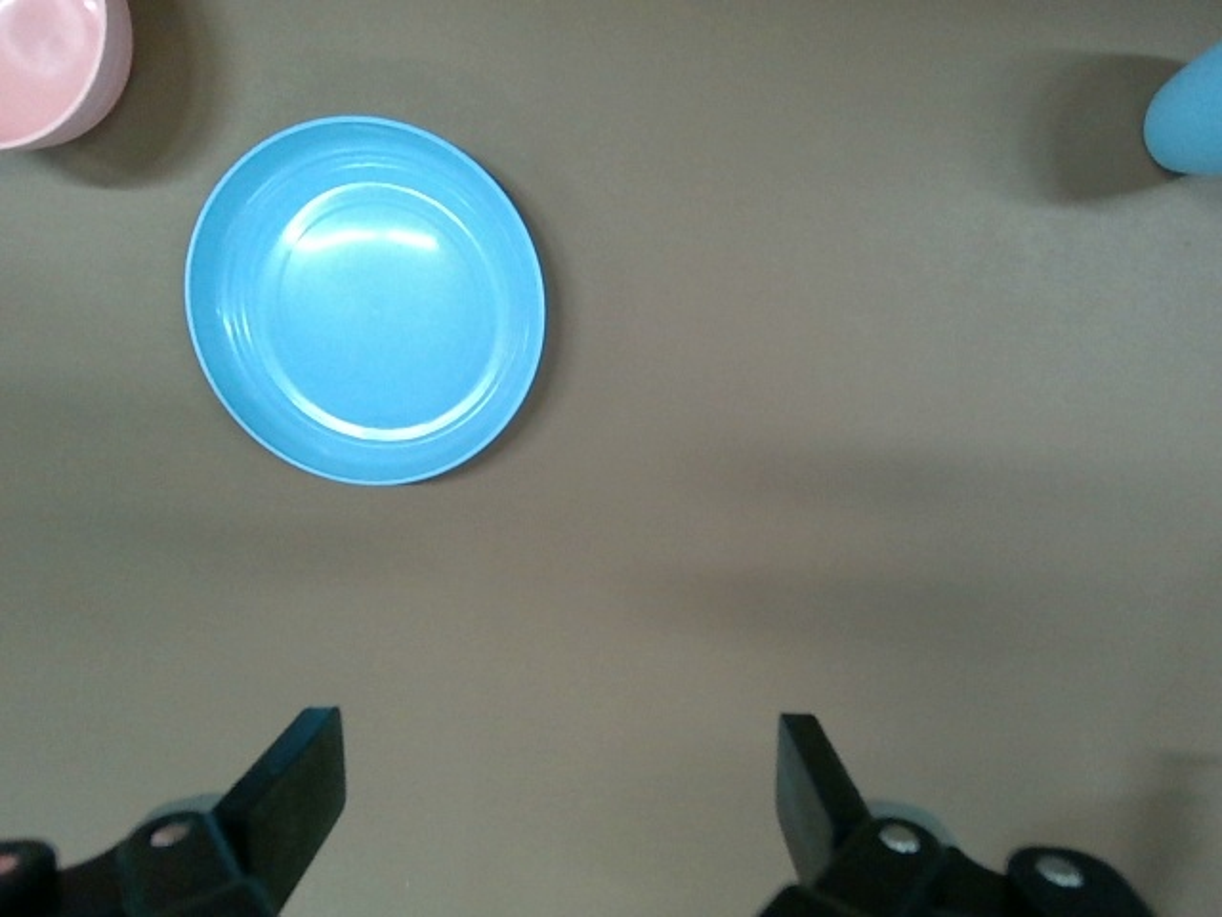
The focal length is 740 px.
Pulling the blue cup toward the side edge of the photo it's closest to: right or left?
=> right
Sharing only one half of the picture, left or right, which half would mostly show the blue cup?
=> right
